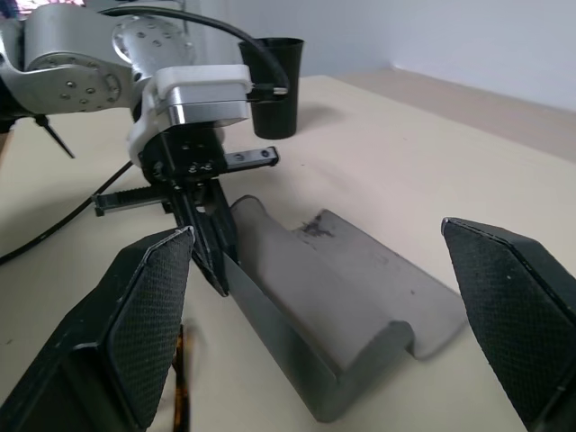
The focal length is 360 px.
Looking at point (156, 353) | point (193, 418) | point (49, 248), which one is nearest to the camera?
point (156, 353)

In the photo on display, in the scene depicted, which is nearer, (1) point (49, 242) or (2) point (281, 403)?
(2) point (281, 403)

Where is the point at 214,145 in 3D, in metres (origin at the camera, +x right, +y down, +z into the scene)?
(-0.045, -0.045, 0.230)

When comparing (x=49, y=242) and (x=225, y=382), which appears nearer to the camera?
(x=225, y=382)

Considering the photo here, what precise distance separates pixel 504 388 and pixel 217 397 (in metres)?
0.146

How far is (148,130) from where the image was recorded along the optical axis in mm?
219

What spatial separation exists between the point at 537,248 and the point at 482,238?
0.012 m

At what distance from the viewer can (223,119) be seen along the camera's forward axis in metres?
0.192

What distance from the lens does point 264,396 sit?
0.594 ft

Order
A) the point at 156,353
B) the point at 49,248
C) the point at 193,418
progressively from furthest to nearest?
the point at 49,248
the point at 193,418
the point at 156,353

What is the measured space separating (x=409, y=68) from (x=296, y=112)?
444mm

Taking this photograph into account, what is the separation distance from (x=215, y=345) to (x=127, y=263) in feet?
0.495

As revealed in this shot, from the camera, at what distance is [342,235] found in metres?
0.295

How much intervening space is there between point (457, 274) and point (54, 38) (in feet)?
0.865

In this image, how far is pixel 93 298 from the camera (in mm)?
63

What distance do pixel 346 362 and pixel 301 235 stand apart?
0.144 m

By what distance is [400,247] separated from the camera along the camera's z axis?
279mm

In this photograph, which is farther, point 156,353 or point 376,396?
point 376,396

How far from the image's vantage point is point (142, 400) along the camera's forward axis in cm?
6.6

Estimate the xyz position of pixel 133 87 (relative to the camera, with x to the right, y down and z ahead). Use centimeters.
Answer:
(-10.4, -8.8, 24.4)

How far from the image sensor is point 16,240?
0.295m

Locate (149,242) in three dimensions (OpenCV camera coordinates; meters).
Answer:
(-0.031, 0.006, 0.080)

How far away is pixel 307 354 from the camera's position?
0.162 m
